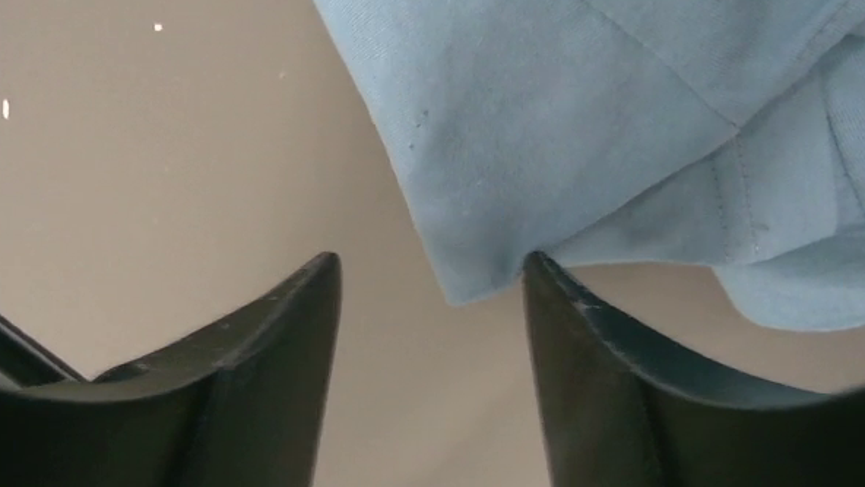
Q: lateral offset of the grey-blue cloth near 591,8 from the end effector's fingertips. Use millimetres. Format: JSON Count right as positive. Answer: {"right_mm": 34}
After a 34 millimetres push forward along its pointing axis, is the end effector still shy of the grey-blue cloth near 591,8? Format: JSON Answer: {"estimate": false}
